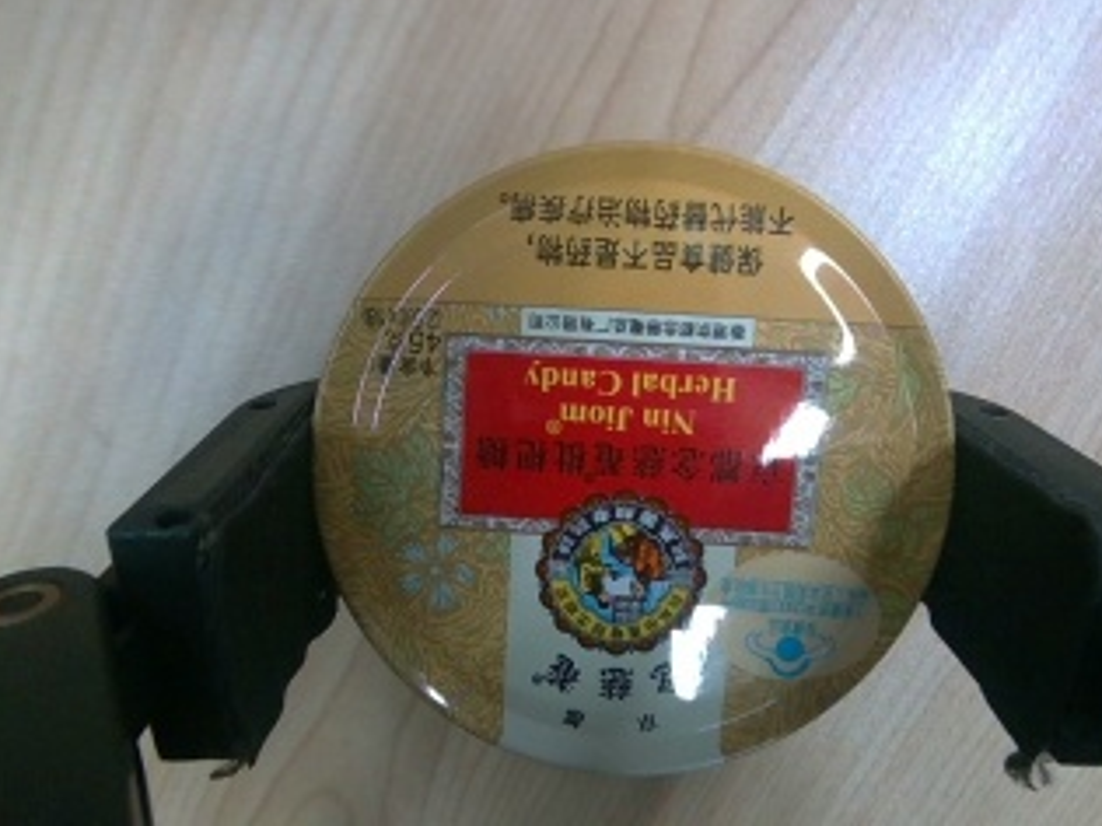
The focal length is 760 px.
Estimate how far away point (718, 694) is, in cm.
8.3
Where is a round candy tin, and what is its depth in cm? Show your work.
Position in the image: (634, 421)
Opposite edges: (320, 458), (949, 458)
Apparent size = 949 − 320 = 629 px
Real size ≈ 6.9 cm
Distance from the camera = focal length × real size ÷ apparent size = 760 × 6.9 ÷ 629 = 8.3 cm
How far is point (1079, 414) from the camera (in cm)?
11.8
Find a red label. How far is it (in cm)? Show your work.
Position in the image: (585, 425)
Opposite edges: (462, 432), (779, 449)
Apparent size = √((779 − 462)² + (449 − 432)²) = 317 px
Real size ≈ 3.4 cm
Distance from the camera = focal length × real size ÷ apparent size = 760 × 3.4 ÷ 317 = 8.2 cm
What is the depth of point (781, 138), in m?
0.116
